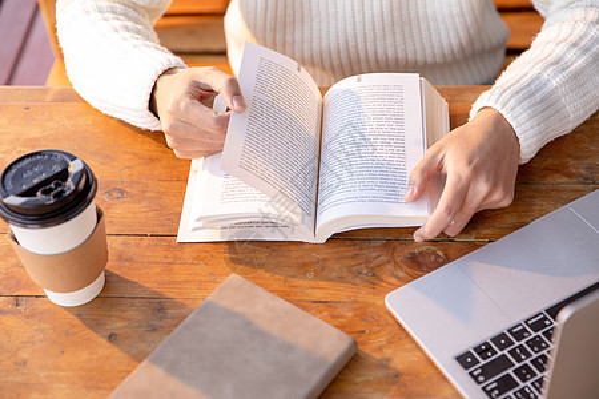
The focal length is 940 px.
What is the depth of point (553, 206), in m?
0.906
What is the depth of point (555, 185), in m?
0.928
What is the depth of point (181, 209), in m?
0.920
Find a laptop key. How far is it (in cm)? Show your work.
Pixel: (491, 369)
Opposite edges: (473, 378), (510, 361)
Size in the image = sqrt((510 - 473)**2 + (378 - 361)**2) = 41 px
Actual size ~ 3.4 cm
Distance = focal length * actual size / size in the image = 940 * 3.4 / 41 = 78.0 cm
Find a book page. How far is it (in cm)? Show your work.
Pixel: (277, 132)
Opposite edges: (265, 48), (300, 222)
Size in the image = sqrt((300 - 265)**2 + (222 - 48)**2) = 177 px
Actual size ~ 17.1 cm
Distance = focal length * actual size / size in the image = 940 * 17.1 / 177 = 90.8 cm
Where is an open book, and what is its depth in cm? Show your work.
Pixel: (316, 157)
Opposite edges: (185, 194), (446, 115)
Size in the image = sqrt((446 - 185)**2 + (194 - 115)**2) = 273 px
Actual size ~ 26.2 cm
Distance = focal length * actual size / size in the image = 940 * 26.2 / 273 = 90.2 cm
